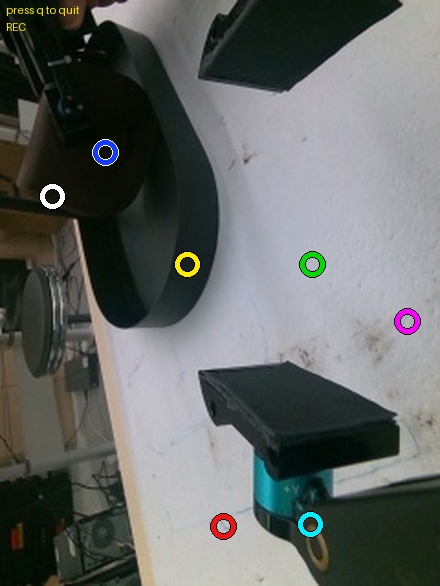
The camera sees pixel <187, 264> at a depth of 25.1 centimetres.
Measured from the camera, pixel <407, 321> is 15.8 centimetres away.
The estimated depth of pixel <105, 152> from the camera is 28.7 centimetres.
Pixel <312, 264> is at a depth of 19.7 centimetres.
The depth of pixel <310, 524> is 6.7 centimetres.
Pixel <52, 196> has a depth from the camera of 27.8 centimetres.
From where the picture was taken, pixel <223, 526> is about 25.7 centimetres away.
